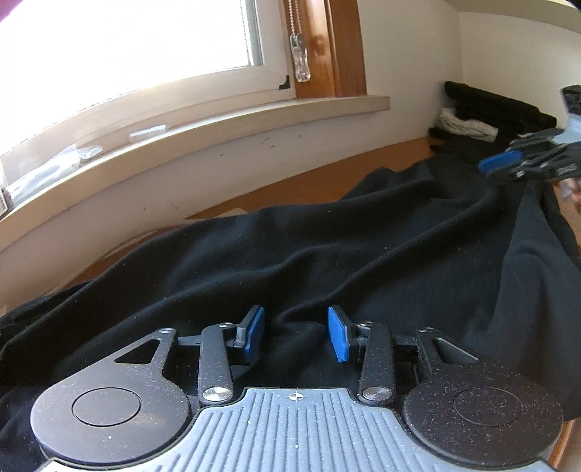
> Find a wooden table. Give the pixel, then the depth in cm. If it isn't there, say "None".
(309, 182), 39.4 cm
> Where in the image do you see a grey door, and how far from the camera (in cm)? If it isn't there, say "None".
None
